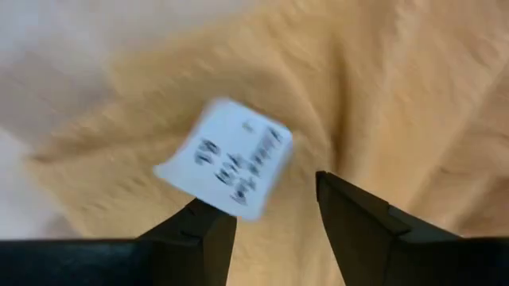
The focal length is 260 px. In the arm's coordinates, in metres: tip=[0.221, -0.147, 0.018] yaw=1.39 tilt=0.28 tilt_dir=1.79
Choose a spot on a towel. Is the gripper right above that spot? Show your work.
Towel: at (377, 74)
Going straight down, the gripper lands at: (269, 176)
Error right in the picture: about 0.052 m
Error up in the picture: about 0.046 m
Picture right, in the arm's axes = (cos(yaw), sin(yaw)) = (cos(1.39), sin(1.39)) = (0.180, 0.984)
Picture up, in the arm's axes = (-sin(yaw), cos(yaw)) = (-0.984, 0.180)
Move = error right * picture right + error up * picture up = 0.052 * (0.180, 0.984) + 0.046 * (-0.984, 0.180) = (-0.036, 0.059) m
Target = tip + move = (0.221, -0.147) + (-0.036, 0.059) = (0.185, -0.088) m
Distance to move = sqrt((-0.036)^2 + 0.059^2) = 0.069 m
Lined up (within 0.02 m)? 0.069 >= 0.02, so no
